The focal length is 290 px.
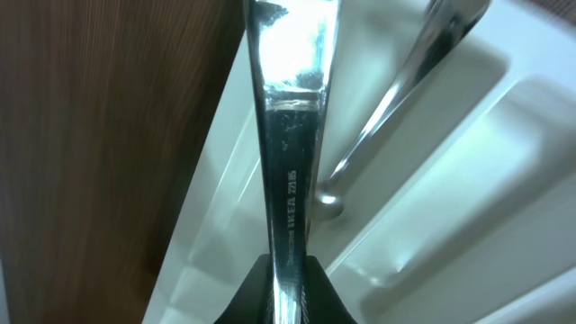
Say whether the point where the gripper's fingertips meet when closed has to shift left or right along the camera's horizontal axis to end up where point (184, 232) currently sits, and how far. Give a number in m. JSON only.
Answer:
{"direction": "left", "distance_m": 0.082}

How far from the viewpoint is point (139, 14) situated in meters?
0.212

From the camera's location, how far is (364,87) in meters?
0.191

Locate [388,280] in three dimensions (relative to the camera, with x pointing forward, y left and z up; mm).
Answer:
(266, -94, -109)

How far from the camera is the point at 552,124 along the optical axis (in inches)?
6.75

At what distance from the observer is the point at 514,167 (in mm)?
190

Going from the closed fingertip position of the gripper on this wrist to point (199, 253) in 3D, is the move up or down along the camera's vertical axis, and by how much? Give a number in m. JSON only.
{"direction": "down", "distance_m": 0.049}

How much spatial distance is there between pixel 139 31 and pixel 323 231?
21.5 cm

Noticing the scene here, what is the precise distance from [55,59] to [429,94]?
11.95 inches

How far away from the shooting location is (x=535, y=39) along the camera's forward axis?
4.54 inches

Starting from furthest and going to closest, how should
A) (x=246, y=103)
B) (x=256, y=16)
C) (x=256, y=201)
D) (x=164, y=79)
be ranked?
(x=256, y=201) > (x=164, y=79) > (x=246, y=103) > (x=256, y=16)

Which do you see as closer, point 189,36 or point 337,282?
point 189,36

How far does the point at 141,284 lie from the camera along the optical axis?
15.52 inches

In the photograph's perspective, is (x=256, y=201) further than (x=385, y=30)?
Yes

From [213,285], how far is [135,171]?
137mm

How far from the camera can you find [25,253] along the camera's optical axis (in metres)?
0.448

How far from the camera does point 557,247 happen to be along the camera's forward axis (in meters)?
0.180

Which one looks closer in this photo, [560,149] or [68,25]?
[560,149]

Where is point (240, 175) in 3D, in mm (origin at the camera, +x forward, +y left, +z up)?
(246, 38, -13)

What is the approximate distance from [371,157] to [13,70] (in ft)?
1.100

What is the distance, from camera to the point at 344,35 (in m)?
0.180

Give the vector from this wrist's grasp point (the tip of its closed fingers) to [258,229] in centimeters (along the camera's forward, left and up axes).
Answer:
(18.4, 2.5, -3.1)

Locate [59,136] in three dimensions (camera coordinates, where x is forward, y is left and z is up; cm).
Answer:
(29.9, 23.3, 2.5)

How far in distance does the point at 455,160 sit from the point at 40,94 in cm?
36.7

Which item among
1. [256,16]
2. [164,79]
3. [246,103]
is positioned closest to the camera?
[256,16]

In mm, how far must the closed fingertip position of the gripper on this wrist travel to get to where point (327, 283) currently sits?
26

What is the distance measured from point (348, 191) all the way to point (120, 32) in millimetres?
216
